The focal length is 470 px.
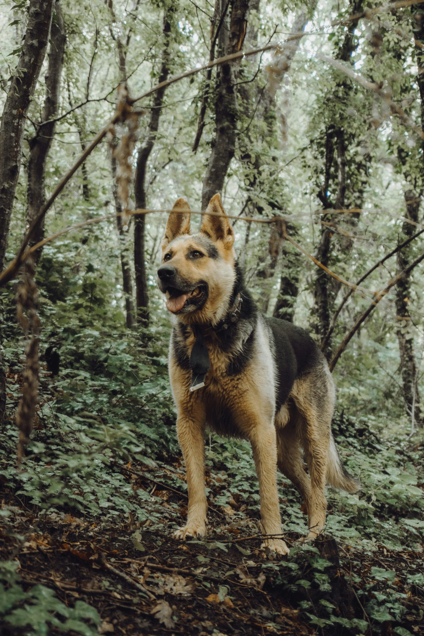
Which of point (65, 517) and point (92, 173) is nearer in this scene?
point (65, 517)

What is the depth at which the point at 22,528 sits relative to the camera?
2.79 meters

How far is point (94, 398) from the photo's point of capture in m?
5.66

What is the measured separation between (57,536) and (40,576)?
2.64ft

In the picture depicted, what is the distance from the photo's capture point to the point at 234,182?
17.9 m

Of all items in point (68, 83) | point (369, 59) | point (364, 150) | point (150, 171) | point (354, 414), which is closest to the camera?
point (364, 150)

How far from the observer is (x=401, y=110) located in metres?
2.15

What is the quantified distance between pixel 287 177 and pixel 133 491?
11713 millimetres

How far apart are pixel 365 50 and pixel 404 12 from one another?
142 cm

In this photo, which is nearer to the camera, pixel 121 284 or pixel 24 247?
pixel 24 247

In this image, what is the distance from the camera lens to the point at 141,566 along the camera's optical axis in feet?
9.28

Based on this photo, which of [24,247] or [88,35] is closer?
[24,247]

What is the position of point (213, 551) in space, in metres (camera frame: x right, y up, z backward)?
(0.01, -1.71, -3.47)

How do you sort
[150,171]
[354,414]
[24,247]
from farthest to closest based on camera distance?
[150,171] → [354,414] → [24,247]

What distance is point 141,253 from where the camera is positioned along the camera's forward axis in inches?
441

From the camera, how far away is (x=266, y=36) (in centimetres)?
914

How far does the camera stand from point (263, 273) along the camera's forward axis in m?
16.2

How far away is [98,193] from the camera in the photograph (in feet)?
50.4

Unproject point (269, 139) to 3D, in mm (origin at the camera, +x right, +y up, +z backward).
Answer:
(1372, 4249, -11266)

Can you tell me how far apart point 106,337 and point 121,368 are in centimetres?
129

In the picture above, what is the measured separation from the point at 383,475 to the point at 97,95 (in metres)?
17.3

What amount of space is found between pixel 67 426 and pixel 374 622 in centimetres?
312

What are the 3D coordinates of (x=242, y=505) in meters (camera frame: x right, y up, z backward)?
(0.35, -2.14, -5.39)
